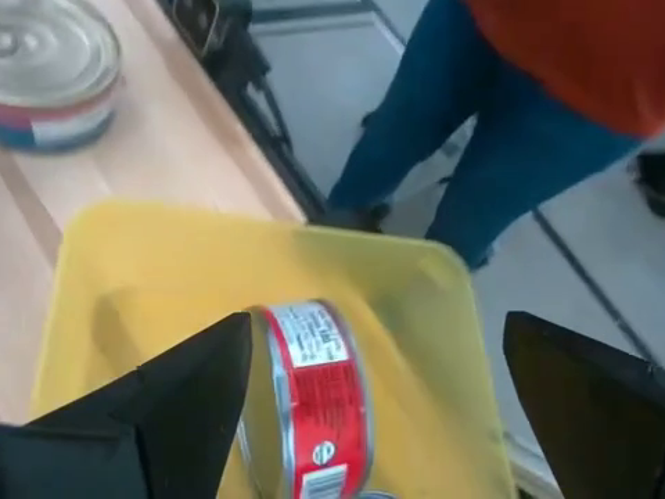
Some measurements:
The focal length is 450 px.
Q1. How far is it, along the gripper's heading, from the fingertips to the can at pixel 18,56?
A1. 139 mm.

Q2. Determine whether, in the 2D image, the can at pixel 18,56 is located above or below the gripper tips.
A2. Above.

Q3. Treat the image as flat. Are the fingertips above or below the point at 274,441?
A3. Above.

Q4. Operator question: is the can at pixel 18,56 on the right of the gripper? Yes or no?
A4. No.

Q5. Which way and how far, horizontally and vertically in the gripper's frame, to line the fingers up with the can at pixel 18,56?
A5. Left: 169 mm, up: 72 mm.

